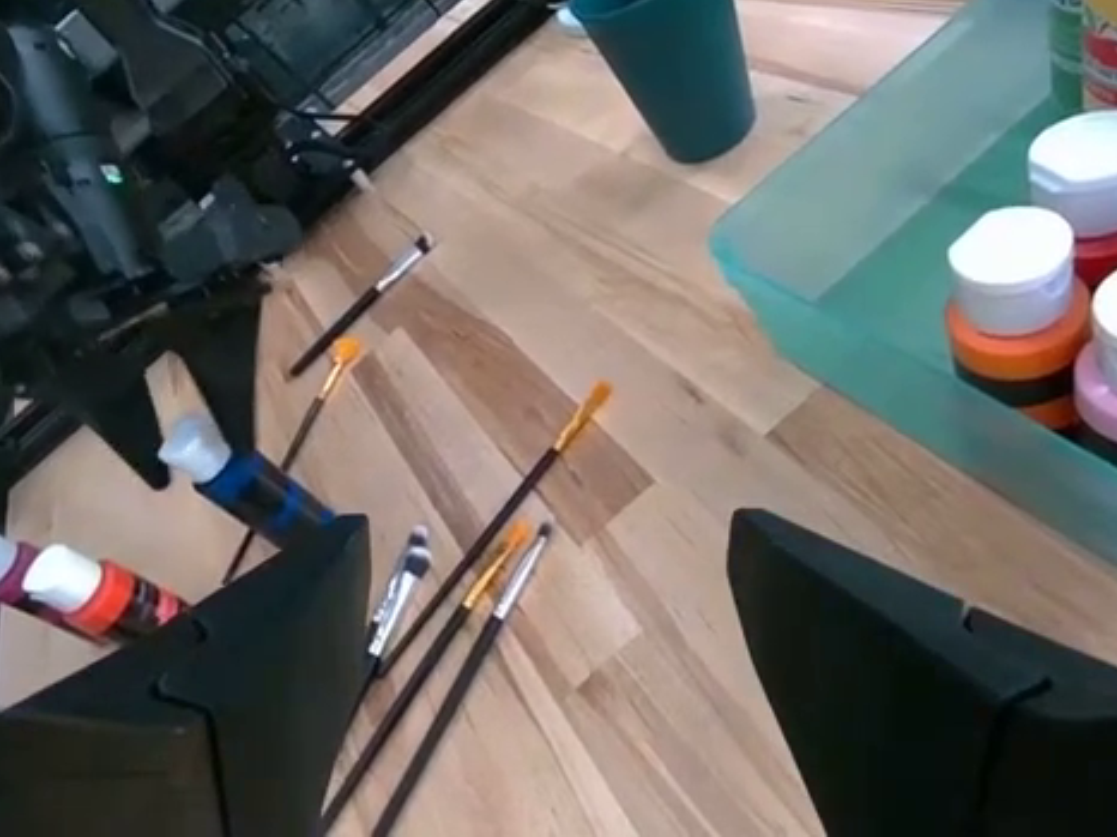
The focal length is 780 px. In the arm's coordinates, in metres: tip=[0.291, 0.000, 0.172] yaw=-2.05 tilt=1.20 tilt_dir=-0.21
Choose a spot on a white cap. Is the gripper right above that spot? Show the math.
White cap: pixel (1094, 149)
Spot straight below the gripper: (878, 835)
Error right in the picture ~ 0.118 m
Error up in the picture ~ 0.124 m
Picture right, in the arm's axes = (cos(yaw), sin(yaw)) = (cos(-2.05), sin(-2.05)) = (-0.461, -0.887)
Picture up, in the arm's axes = (-sin(yaw), cos(yaw)) = (0.887, -0.461)
Move = error right * picture right + error up * picture up = 0.118 * (-0.461, -0.887) + 0.124 * (0.887, -0.461) = (0.056, -0.162) m
Target = tip + move = (0.291, 0.000) + (0.056, -0.162) = (0.347, -0.162) m
Length of the move = sqrt(0.056**2 + (-0.162)**2) = 0.171 m
Lined up (within 0.02 m)? 0.171 >= 0.02, so no
